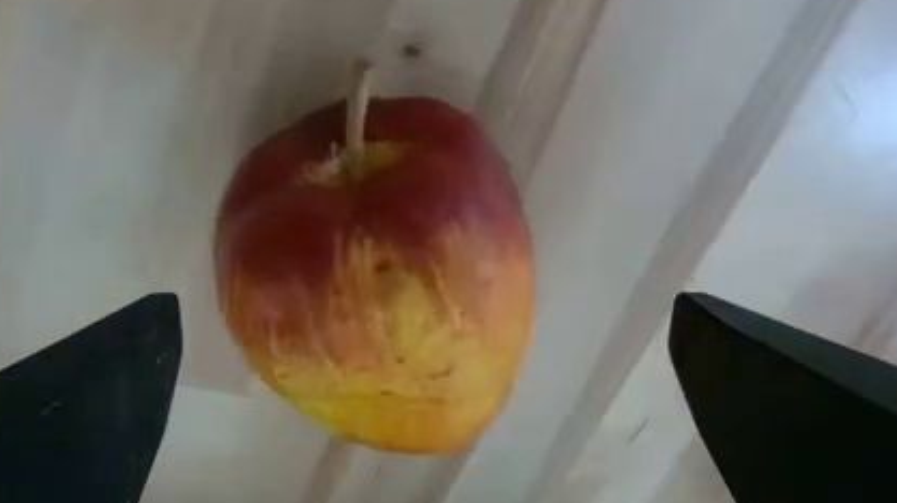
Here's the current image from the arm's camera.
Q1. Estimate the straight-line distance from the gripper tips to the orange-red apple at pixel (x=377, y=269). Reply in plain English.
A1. The distance from the fingertips to the orange-red apple at pixel (x=377, y=269) is 33 mm.

